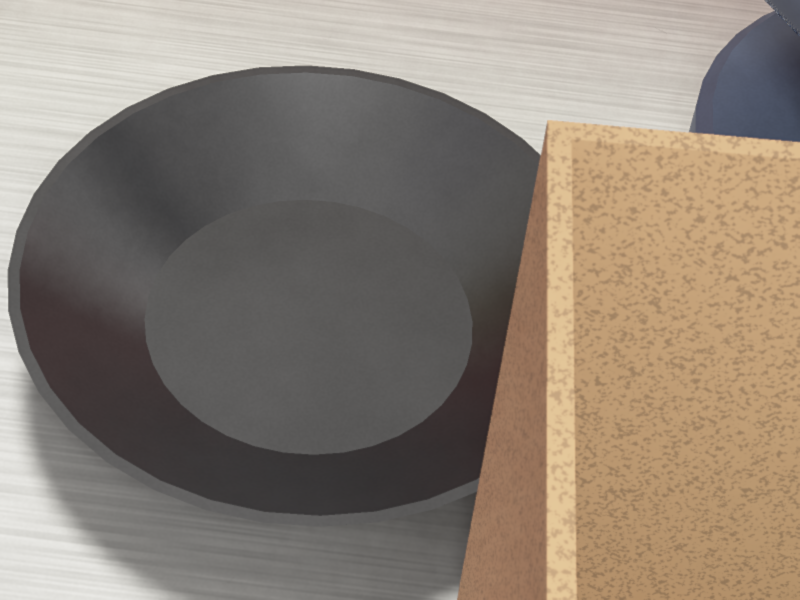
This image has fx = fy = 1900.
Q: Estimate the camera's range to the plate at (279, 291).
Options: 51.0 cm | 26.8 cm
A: 51.0 cm
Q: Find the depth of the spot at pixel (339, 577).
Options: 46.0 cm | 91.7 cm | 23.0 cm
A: 46.0 cm
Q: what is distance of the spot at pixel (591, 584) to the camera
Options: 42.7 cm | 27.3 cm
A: 42.7 cm
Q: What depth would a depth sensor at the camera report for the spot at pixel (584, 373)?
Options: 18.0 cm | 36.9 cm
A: 36.9 cm
